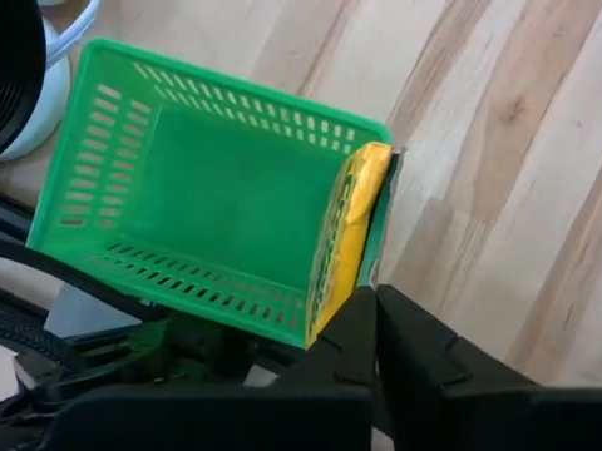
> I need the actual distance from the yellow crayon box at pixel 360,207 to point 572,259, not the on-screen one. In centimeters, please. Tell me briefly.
I get 19.6 cm.
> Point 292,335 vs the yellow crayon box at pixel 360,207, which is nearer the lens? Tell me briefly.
That's the yellow crayon box at pixel 360,207.
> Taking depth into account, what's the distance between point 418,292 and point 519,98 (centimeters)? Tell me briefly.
It comes to 13.4 cm.
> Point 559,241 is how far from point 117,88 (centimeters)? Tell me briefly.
26.6 cm or so.
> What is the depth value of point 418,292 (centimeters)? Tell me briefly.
It's 24.6 cm away.
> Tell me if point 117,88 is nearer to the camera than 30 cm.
yes
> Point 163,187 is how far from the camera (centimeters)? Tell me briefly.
That's 25.5 cm.
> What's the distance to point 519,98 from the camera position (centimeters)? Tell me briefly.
Somewhere near 23.6 cm.
